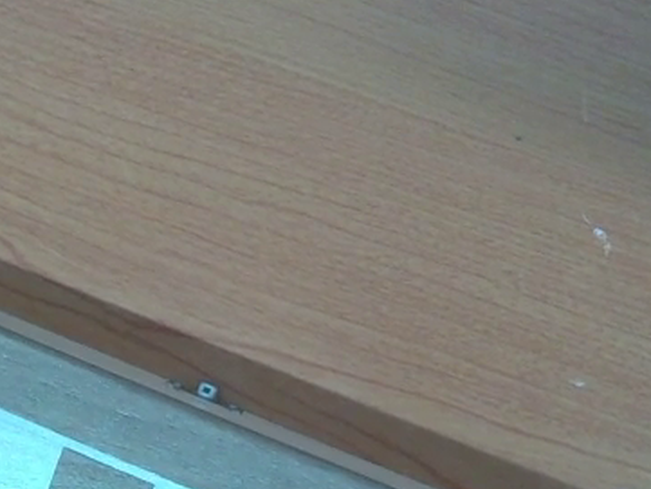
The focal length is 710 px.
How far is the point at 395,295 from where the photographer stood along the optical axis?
0.762 ft

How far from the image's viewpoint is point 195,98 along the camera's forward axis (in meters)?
0.24

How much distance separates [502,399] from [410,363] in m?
0.03

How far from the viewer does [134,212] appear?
23.6 cm

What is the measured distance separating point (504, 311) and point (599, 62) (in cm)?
8.4

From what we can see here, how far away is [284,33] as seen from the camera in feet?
0.78

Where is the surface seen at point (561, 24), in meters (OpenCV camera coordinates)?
(0.075, -0.070, 0.237)

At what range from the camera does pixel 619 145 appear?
234 millimetres

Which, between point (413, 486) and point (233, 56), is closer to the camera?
point (413, 486)

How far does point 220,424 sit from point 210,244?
61 millimetres

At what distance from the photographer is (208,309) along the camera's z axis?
233 millimetres

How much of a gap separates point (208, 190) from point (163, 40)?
0.175 ft

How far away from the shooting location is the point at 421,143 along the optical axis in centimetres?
23.5

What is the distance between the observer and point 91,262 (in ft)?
0.77

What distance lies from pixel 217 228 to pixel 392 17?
9.0 centimetres

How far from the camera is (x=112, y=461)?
0.21 meters

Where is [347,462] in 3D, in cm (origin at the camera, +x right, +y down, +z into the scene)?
(0.7, 6.7, 21.5)

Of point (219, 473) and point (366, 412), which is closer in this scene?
point (219, 473)

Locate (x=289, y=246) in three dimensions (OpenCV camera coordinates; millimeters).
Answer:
(-12, 1, 234)

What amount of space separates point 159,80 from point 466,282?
0.12 metres

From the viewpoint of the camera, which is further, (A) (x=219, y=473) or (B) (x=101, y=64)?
(B) (x=101, y=64)
